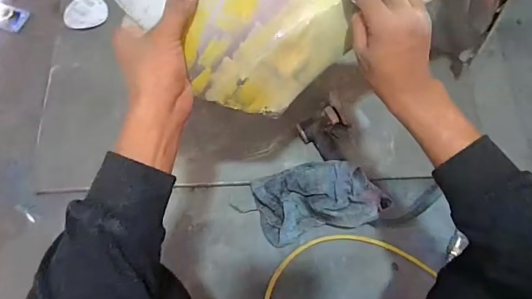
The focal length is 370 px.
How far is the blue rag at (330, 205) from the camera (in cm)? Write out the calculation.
Edge pixels: (263, 232), (389, 198)
True size ≈ 24.2 cm
Size in pixels = √((389 − 263)² + (232 − 198)²) = 131 px
Depth = focal length × true size ÷ size in pixels = 370 × 24.2 ÷ 131 = 68.4 cm
